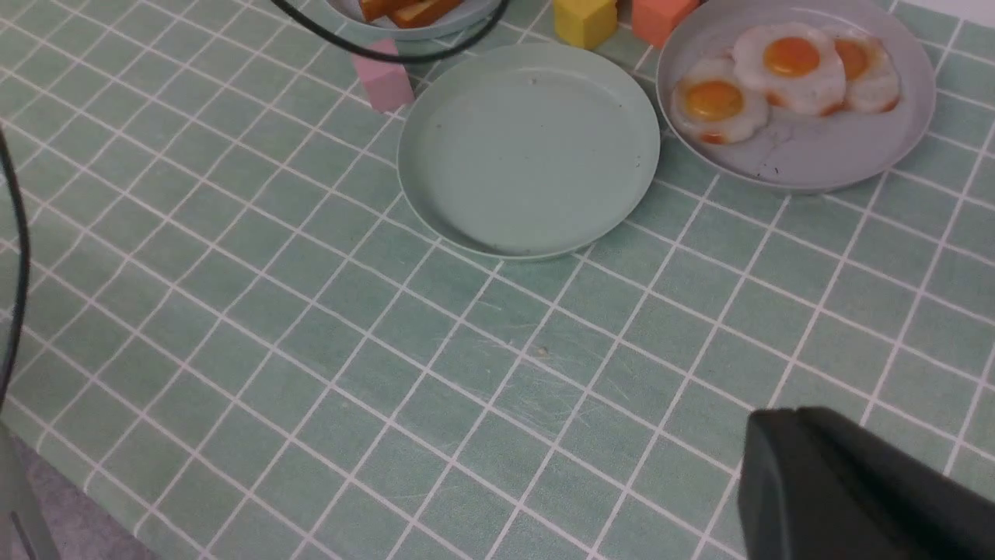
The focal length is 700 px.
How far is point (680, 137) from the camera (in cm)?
48.7
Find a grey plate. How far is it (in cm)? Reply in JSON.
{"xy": [810, 154], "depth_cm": 48.7}
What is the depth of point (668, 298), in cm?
45.7
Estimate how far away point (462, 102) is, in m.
0.55
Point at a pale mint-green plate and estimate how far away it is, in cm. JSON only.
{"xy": [530, 146], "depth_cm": 52.2}
